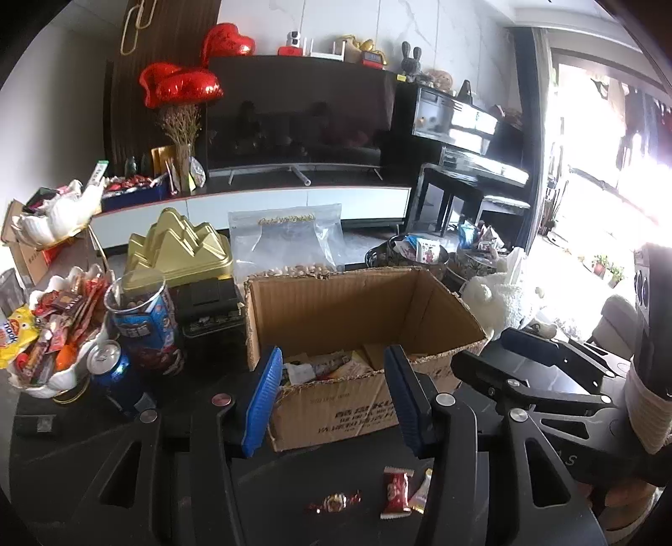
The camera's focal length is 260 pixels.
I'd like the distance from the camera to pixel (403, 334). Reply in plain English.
The depth is 1.3 feet.

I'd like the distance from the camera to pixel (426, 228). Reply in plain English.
The depth is 6.6 feet.

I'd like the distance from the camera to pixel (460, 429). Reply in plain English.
The depth is 0.2 feet.

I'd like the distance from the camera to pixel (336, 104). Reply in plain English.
The depth is 4.3 feet.

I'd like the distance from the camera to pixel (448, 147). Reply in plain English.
The depth is 4.1 feet.

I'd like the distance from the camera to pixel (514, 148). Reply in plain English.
The depth is 5.6 feet.

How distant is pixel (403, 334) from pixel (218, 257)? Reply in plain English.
Just about 1.1 feet.

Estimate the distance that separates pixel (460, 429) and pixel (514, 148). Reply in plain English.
approx 8.8 feet

